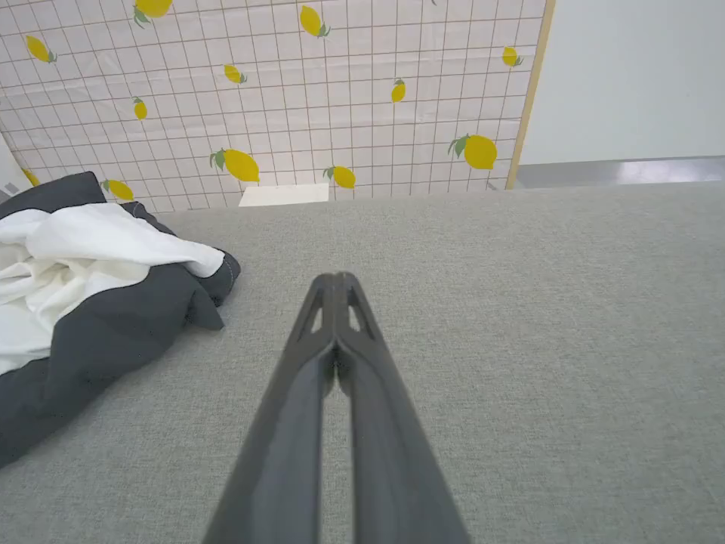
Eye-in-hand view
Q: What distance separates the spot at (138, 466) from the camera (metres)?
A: Depth: 0.198 m.
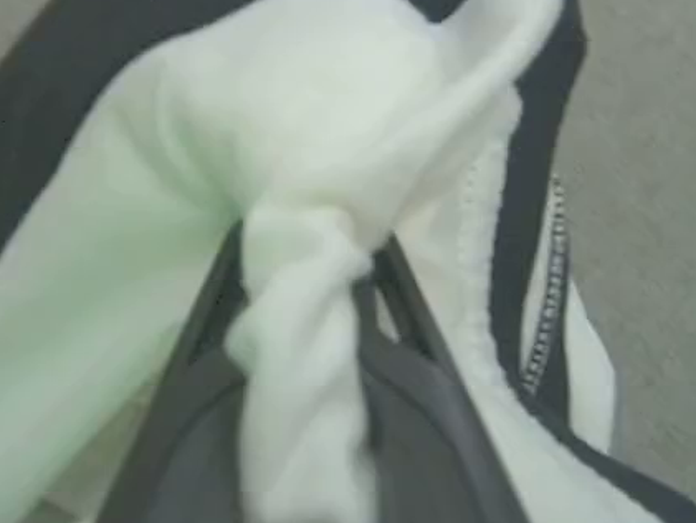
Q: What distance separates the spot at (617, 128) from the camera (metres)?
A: Depth: 0.268 m.
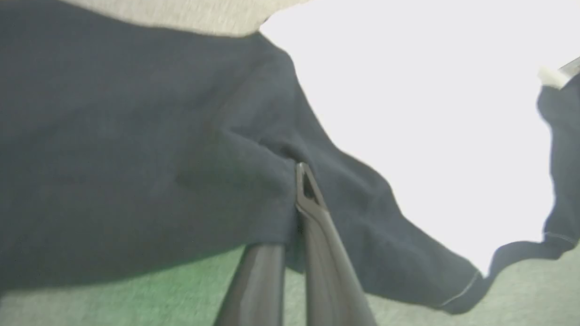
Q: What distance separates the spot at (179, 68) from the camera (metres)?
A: Depth: 0.124 m.
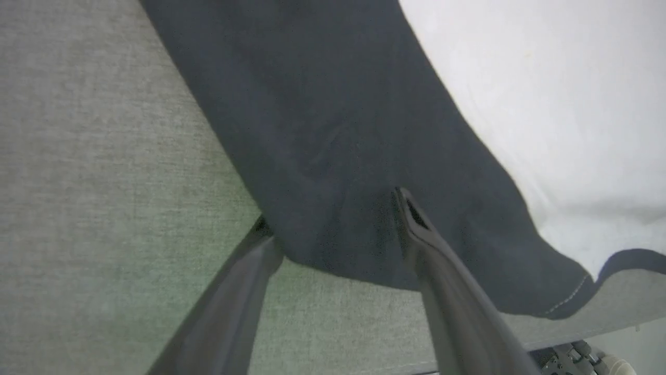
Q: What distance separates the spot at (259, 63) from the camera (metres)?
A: Depth: 0.098 m.
